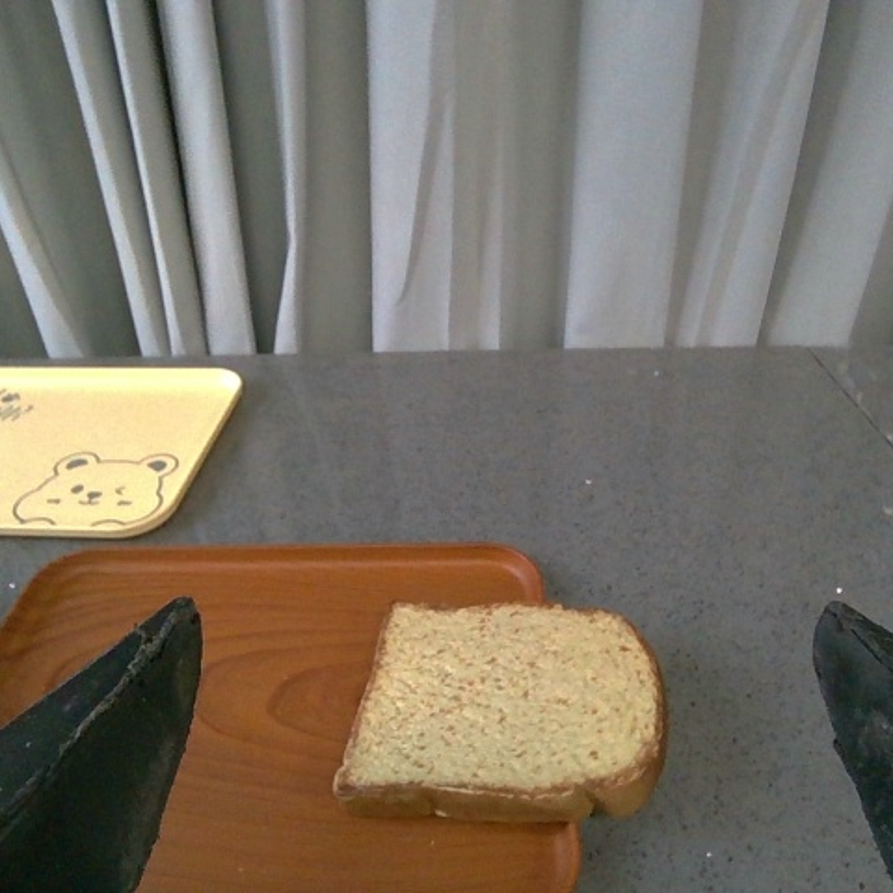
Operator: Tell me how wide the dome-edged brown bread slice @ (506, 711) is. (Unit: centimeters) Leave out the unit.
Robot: 14.0
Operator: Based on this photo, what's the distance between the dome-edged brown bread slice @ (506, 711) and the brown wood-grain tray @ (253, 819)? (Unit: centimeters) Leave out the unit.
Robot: 12.1
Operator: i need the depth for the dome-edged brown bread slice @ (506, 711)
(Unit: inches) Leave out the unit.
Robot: 13.3
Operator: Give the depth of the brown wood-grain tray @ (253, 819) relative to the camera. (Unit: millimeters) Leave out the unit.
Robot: 324
